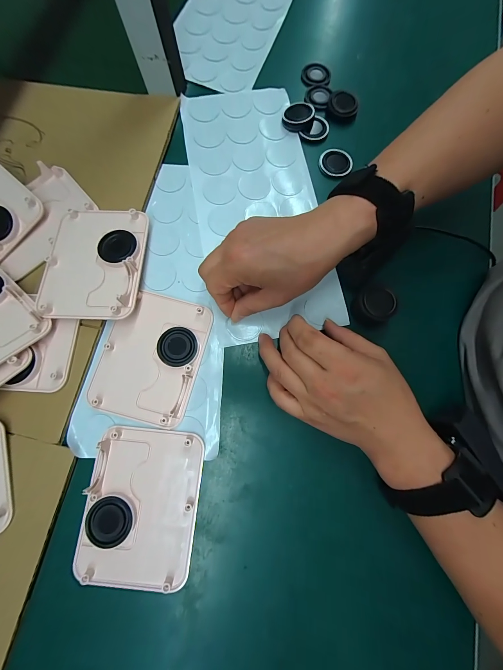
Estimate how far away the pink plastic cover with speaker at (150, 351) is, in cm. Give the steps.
Edge pixels: (168, 297), (130, 418)
Real size: about 12.7 cm
Size in the image = sqrt((168 - 130)^2 + (418 - 297)^2) = 127 px
Focal length: about 270 px
Depth = focal length * real size / size in the image = 270 * 12.7 / 127 = 27.0 cm
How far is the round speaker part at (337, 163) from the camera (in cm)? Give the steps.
Edge pixels: (318, 163), (352, 163)
Real size: about 4.3 cm
Size in the image = 352 - 318 = 34 px
Depth = focal length * real size / size in the image = 270 * 4.3 / 34 = 34.1 cm
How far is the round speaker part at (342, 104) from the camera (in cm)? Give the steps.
Edge pixels: (327, 105), (358, 105)
Real size: about 4.0 cm
Size in the image = 358 - 327 = 31 px
Depth = focal length * real size / size in the image = 270 * 4.0 / 31 = 34.8 cm
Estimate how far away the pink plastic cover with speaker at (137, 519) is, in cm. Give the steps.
Edge pixels: (150, 429), (129, 589)
Real size: about 14.3 cm
Size in the image = sqrt((150 - 129)^2 + (589 - 429)^2) = 161 px
Depth = focal length * real size / size in the image = 270 * 14.3 / 161 = 24.0 cm
